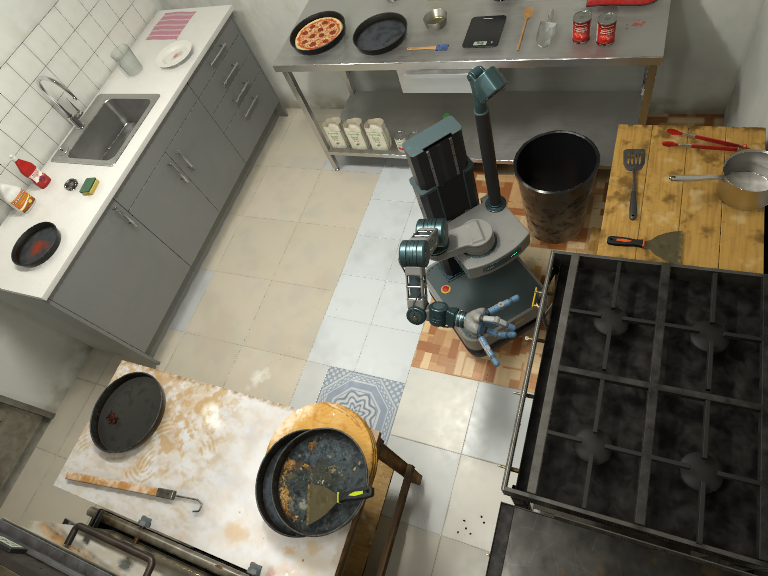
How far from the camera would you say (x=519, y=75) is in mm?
3120

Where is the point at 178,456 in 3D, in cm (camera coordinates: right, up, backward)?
(-75.2, -61.7, -189.1)

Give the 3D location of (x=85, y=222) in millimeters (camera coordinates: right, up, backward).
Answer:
(-1490, 327, -2580)

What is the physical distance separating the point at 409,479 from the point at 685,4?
255.8cm

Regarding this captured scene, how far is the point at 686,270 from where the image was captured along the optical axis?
1.640 meters

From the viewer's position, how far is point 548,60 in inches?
88.94

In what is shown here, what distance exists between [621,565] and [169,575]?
3.939 feet

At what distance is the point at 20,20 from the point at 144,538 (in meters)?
2.705

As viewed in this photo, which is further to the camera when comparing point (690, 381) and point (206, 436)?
point (206, 436)

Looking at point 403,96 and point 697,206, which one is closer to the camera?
point 697,206

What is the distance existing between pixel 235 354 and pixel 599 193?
2.287m

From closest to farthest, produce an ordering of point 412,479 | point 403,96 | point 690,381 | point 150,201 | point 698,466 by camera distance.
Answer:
1. point 698,466
2. point 690,381
3. point 412,479
4. point 150,201
5. point 403,96

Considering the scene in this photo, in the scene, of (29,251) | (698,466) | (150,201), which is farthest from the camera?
(150,201)

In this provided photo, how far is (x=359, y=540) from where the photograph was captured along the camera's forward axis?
2.068 m

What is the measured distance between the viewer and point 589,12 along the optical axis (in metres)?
2.167

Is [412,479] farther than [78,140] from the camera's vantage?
No

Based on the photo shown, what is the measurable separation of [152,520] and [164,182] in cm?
192.4

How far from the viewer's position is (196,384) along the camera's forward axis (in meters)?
2.023

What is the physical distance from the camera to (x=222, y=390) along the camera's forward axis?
6.484 ft

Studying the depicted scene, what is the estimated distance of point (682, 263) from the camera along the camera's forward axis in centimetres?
172.4

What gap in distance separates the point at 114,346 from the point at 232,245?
95.8 centimetres

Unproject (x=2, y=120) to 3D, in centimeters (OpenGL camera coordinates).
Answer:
(-199.3, 87.5, -270.0)

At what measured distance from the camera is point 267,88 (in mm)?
3730
